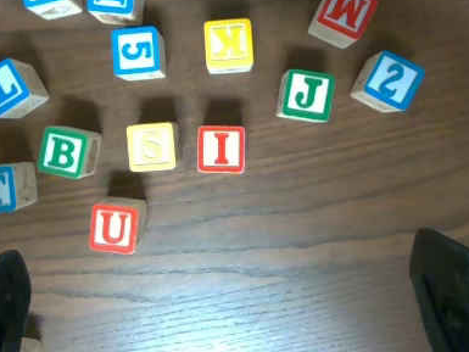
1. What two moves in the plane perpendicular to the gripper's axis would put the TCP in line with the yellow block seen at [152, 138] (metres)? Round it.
The in-plane displacement from the gripper axis to the yellow block seen at [152, 138] amounts to 0.04 m to the left and 0.04 m down.
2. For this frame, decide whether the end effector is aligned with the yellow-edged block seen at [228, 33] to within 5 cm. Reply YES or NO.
YES
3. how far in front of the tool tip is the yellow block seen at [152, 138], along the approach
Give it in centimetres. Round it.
Approx. 16 cm.
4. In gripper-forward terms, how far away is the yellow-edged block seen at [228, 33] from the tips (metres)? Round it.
Estimated 0.18 m.
